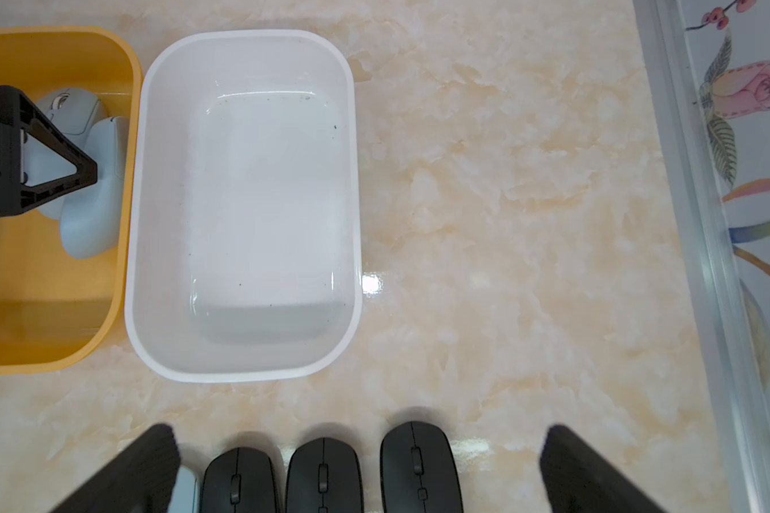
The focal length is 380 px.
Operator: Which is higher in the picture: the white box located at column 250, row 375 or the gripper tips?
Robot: the white box located at column 250, row 375
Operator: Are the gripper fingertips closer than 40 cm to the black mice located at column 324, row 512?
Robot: yep
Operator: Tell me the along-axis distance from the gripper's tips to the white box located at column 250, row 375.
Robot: 12.5 cm
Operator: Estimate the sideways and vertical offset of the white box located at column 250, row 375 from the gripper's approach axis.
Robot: left: 7.4 cm; down: 10.2 cm
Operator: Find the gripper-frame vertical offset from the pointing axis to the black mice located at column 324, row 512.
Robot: down: 19.6 cm
